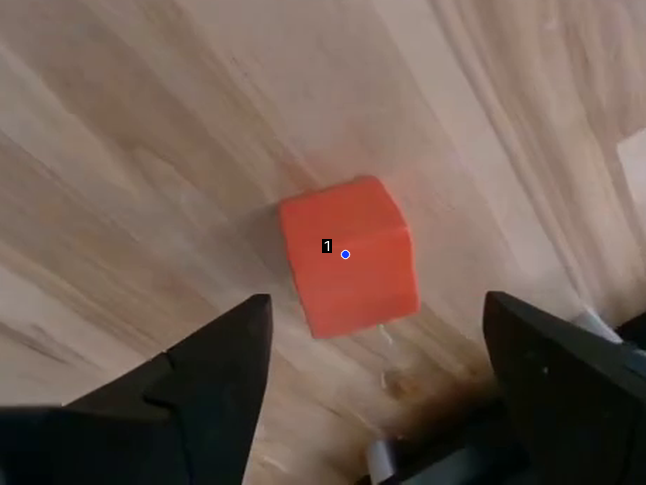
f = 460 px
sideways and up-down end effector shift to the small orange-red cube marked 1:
Left by 9 millimeters, up by 11 millimeters
